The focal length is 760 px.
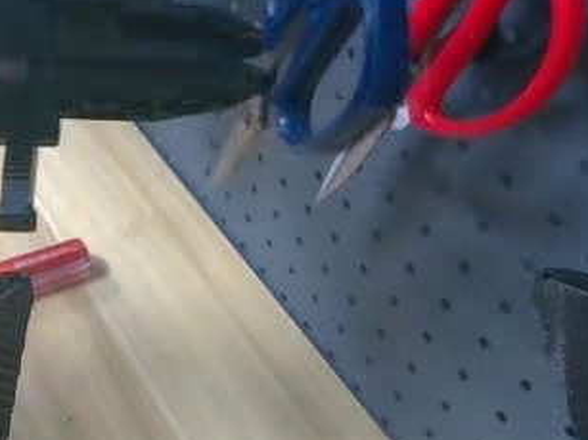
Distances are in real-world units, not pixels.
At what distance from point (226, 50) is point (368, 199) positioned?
0.429 feet

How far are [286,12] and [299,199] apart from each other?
0.17 m

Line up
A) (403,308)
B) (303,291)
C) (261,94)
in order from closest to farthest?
(261,94)
(403,308)
(303,291)

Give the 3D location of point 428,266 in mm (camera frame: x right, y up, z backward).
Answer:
(56, -20, -332)

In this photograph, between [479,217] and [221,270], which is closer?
[479,217]

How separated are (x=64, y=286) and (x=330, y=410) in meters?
0.17

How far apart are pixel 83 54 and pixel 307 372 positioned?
246mm

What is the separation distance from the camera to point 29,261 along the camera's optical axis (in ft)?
1.41

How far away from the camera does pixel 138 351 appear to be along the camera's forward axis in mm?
410

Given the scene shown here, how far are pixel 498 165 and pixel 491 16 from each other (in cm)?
6.4

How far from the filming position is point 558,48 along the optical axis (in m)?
0.21

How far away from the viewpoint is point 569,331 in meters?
0.10

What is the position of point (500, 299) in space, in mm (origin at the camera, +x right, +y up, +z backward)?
(79, -31, -302)

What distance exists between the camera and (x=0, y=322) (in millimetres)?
87

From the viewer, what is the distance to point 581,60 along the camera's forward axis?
243 millimetres

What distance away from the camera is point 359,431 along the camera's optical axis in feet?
1.29

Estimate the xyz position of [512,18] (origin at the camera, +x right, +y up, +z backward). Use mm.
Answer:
(68, 64, -248)

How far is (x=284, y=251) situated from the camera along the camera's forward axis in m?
0.43

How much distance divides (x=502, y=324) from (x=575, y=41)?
0.13 metres

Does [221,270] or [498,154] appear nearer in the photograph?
[498,154]

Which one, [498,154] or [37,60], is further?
[498,154]

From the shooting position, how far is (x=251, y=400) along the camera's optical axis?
398 mm

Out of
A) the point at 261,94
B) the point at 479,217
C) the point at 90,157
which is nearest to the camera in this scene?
the point at 261,94
